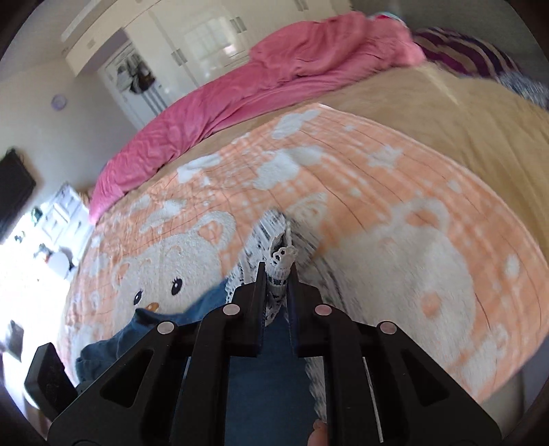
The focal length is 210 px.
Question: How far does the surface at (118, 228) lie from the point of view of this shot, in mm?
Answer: about 590 millimetres

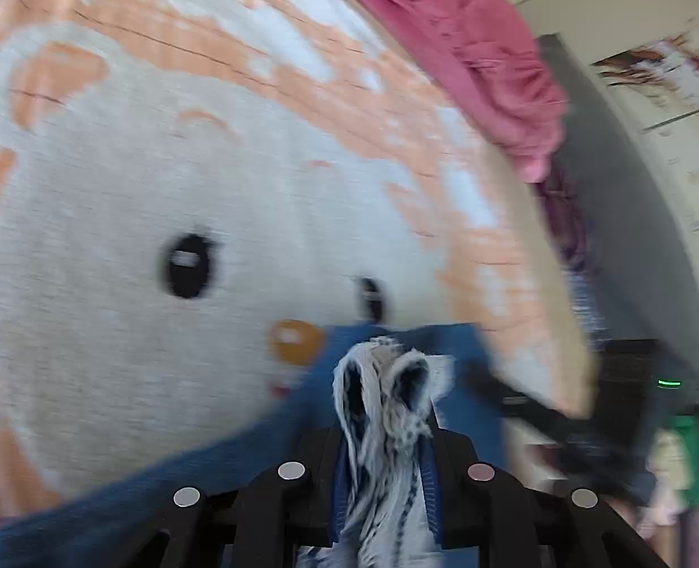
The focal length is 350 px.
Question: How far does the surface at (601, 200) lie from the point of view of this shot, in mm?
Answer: about 1197 millimetres

